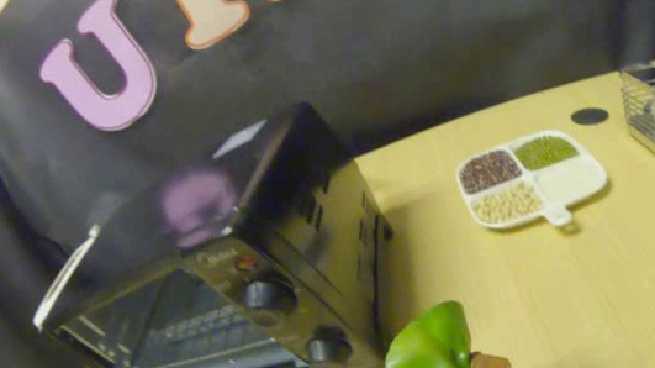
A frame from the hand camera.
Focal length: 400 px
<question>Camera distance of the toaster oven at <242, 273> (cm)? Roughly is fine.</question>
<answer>Roughly 25 cm.</answer>
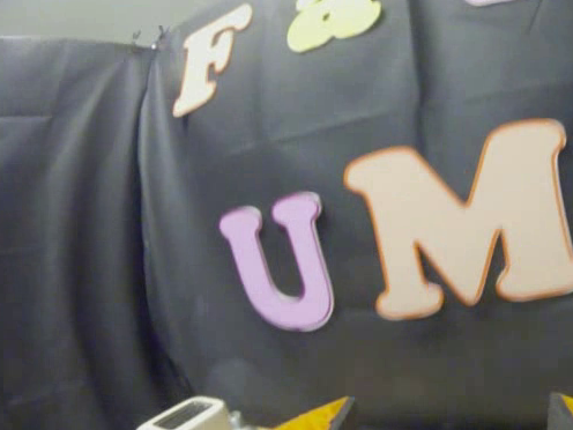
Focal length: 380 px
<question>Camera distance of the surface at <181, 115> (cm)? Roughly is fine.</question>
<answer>Roughly 105 cm.</answer>
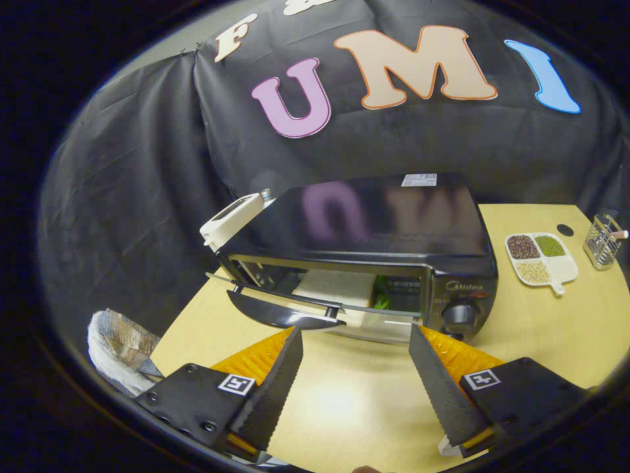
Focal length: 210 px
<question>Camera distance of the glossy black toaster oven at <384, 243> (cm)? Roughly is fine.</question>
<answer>Roughly 18 cm.</answer>
